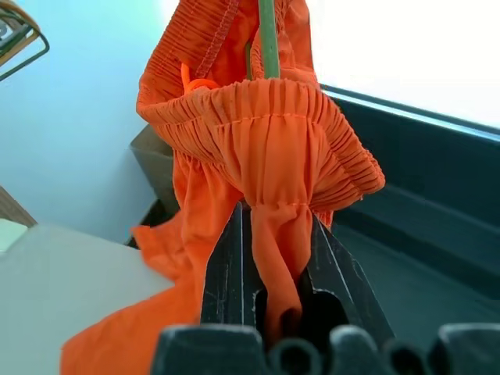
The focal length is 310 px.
pixel (160, 128) minus pixel (206, 103) depth = 4.3 cm
farther from viewpoint pixel (216, 275) vs pixel (174, 81) = pixel (174, 81)
3D dist pixel (206, 103) to pixel (216, 275) = 4.0 cm
pixel (175, 75) observed depth = 15.9 cm
estimated depth of pixel (295, 120) = 7.0 cm
depth at pixel (151, 350) = 26.7 cm
